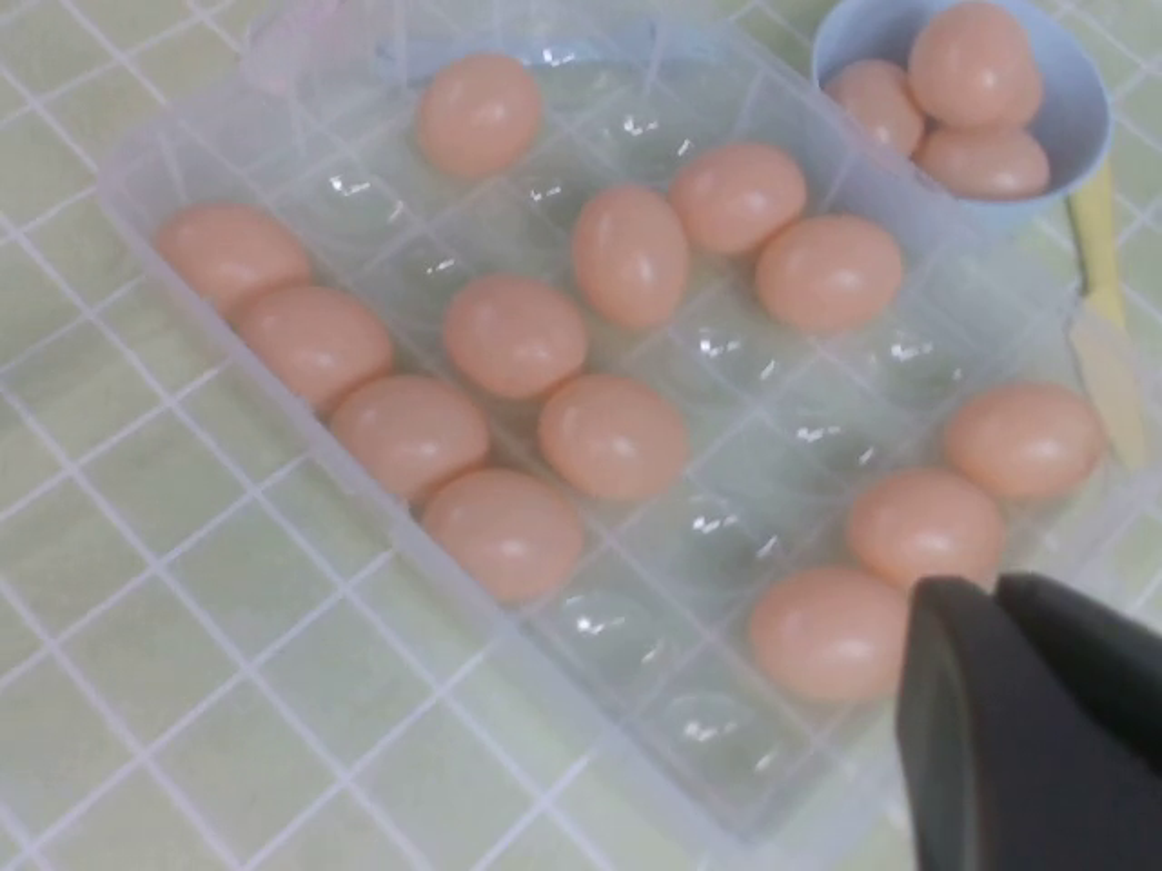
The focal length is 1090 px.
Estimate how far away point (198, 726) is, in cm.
34.9
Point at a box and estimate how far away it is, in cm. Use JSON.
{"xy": [636, 626], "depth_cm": 36.8}
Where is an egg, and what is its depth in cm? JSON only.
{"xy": [827, 632], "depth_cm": 33.9}
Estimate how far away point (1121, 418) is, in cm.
39.4
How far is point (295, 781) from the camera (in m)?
0.343
